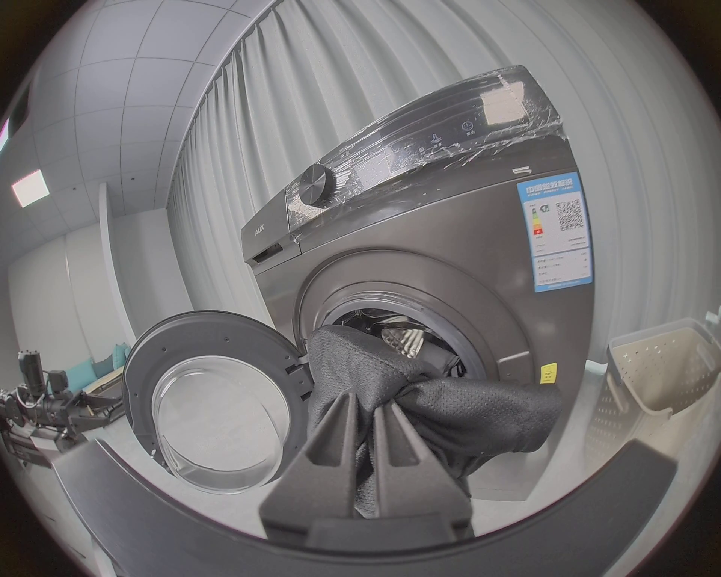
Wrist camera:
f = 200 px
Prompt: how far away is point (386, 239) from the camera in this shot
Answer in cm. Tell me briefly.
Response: Close to 23.5 centimeters.

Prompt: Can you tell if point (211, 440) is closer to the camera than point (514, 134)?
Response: No.

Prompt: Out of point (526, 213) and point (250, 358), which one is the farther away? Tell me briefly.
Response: Point (250, 358) is the more distant one.

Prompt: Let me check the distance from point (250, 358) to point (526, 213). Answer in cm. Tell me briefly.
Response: Looks like 48.1 centimeters.

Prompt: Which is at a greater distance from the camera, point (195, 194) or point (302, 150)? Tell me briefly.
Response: Point (195, 194) is more distant.

